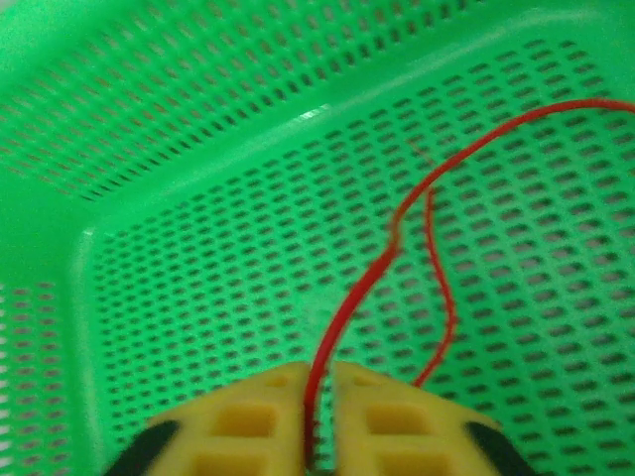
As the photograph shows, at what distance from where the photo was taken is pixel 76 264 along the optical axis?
0.23 m

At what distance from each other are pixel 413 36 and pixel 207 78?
0.09 m

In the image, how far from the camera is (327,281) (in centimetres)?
17.9

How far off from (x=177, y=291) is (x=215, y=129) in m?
0.09

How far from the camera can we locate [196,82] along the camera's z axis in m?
0.17

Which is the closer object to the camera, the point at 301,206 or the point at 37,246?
the point at 301,206

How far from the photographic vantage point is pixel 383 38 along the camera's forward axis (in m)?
0.16

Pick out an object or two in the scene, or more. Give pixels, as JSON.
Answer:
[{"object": "single red cable", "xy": [367, 288]}]

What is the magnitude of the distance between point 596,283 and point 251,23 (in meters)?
0.16

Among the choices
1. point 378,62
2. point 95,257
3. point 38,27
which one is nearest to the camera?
point 38,27

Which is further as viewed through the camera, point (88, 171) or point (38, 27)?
point (88, 171)

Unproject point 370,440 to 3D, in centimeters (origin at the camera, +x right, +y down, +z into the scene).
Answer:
(0.7, 3.1, 5.9)

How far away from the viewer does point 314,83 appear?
0.18 meters

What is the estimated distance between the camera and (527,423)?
0.460ft

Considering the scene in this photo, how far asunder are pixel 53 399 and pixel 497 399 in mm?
221

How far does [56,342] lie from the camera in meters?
0.22

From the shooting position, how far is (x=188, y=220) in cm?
21.3

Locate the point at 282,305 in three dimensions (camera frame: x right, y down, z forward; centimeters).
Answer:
(-1.9, 3.4, 18.5)
